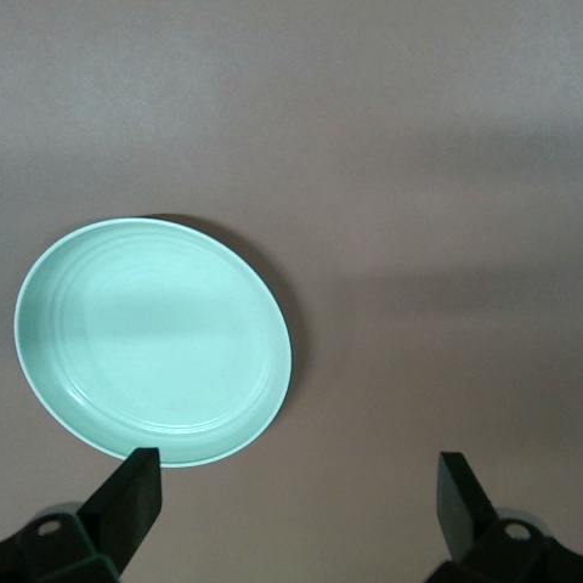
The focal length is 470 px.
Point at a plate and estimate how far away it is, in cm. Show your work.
Position in the image: (152, 337)
Edges: (15, 315), (291, 367)
Size in pixels = sqrt((291 - 15)**2 + (367 - 315)**2) = 281 px
Actual size ~ 19.8 cm
Distance from the camera = focal length * actual size / size in pixels = 470 * 19.8 / 281 = 33.1 cm
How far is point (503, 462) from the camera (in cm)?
40.5
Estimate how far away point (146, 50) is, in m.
0.30
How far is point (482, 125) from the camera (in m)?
0.31
